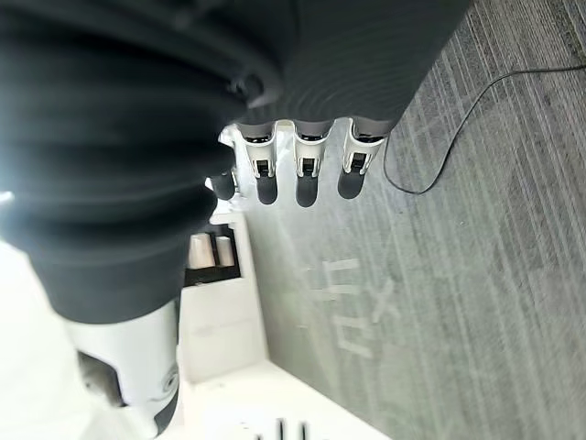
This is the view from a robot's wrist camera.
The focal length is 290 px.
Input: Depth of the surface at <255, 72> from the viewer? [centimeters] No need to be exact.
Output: 6 centimeters
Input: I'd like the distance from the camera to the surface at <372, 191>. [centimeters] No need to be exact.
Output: 105 centimeters
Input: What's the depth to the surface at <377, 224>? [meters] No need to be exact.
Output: 1.05 meters
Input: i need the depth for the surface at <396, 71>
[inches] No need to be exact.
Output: 3 inches
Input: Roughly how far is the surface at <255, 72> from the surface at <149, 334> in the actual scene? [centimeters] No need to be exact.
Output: 6 centimeters
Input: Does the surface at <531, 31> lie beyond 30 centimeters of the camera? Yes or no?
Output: yes
